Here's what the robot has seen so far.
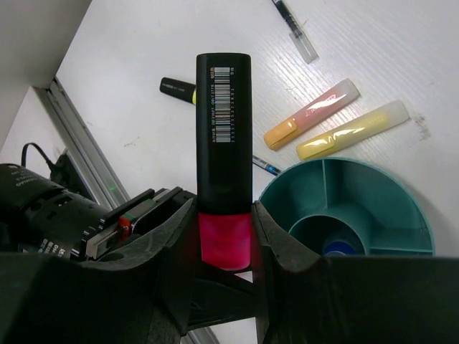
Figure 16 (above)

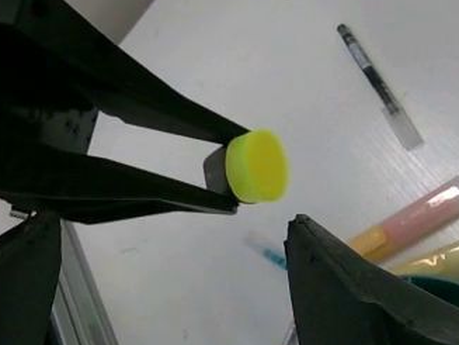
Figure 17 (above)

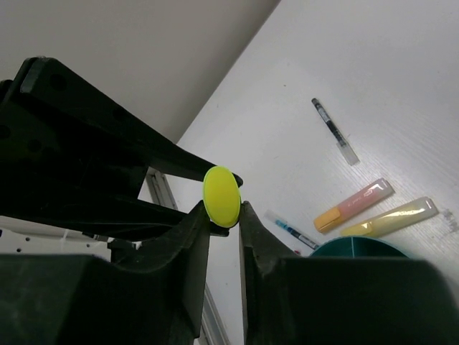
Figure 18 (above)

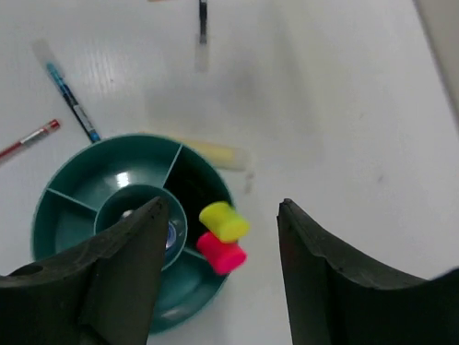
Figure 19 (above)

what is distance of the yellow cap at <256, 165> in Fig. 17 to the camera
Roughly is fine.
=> Around 19 cm.
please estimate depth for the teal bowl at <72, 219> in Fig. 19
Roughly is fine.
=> I'd say 30 cm.
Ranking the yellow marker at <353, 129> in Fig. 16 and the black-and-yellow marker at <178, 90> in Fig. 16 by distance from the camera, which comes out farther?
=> The black-and-yellow marker lies farther out.
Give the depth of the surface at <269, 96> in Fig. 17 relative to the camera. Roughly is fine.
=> Roughly 56 cm from the viewpoint.
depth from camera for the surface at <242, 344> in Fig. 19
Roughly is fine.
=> 36 cm.
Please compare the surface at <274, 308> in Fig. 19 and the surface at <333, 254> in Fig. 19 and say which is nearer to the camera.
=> It's the surface at <333, 254> in Fig. 19.
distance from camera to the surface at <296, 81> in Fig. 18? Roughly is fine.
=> Somewhere near 54 cm.
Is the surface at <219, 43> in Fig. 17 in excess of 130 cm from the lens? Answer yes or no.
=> no
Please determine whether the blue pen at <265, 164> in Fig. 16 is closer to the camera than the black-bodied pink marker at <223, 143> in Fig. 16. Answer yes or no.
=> no
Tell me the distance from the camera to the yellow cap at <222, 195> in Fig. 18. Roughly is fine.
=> 13 cm from the camera.
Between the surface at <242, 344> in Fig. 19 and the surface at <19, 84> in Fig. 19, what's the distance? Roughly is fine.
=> ~34 cm
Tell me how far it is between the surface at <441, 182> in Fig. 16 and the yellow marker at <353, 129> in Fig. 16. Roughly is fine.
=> That's roughly 10 cm.
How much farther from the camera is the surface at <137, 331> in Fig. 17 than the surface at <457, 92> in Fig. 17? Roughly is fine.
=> My estimate is 14 cm.
